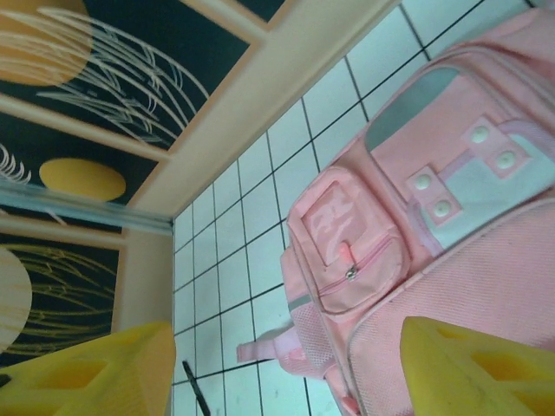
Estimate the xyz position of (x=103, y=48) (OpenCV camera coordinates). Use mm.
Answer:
(-265, -248, 517)

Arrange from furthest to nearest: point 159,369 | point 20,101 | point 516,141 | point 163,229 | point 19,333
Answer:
point 163,229
point 19,333
point 20,101
point 516,141
point 159,369

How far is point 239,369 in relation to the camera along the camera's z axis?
561mm

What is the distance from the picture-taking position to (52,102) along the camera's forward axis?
58.9 cm

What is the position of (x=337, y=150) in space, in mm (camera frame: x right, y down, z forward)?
(88, -89, 499)

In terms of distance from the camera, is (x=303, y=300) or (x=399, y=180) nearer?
(x=399, y=180)

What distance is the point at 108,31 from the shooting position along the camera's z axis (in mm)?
496

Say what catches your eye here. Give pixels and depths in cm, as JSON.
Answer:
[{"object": "pen", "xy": [193, 382], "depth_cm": 65.4}]

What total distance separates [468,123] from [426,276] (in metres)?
0.139

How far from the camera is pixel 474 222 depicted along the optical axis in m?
0.270

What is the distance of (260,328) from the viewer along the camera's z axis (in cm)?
54.3

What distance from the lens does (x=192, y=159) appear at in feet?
2.512

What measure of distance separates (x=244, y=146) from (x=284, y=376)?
443 mm

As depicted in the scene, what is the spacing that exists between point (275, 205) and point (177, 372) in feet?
1.407

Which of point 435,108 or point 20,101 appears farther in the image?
point 20,101

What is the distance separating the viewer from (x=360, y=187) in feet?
1.193

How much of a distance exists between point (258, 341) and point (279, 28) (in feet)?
1.596

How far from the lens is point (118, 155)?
72.8 cm
